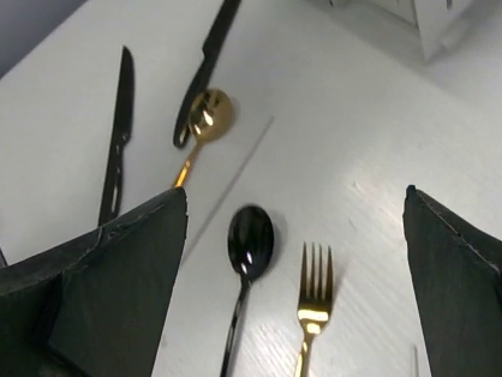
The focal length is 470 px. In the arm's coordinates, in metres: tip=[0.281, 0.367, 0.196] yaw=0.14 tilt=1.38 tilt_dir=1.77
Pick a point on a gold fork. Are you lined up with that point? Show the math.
Gold fork: at (315, 301)
Spot straight below the gripper: (396, 301)
Gap right in the picture ≈ -0.053 m
Gap up in the picture ≈ 0.001 m
Picture right, in the arm's axes = (cos(yaw), sin(yaw)) = (cos(0.14), sin(0.14)) = (0.990, 0.140)
Picture up, in the arm's axes = (-sin(yaw), cos(yaw)) = (-0.140, 0.990)
Move = gap right · picture right + gap up · picture up = -0.053 · (0.990, 0.140) + 0.001 · (-0.140, 0.990) = (-0.053, -0.006) m
New position = tip + move = (0.281, 0.367) + (-0.053, -0.006) = (0.228, 0.361) m
Length of the move = √((-0.053)² + (-0.006)²) = 0.053 m
Lined up (within 0.02 m)? 0.053 ≥ 0.02, so no
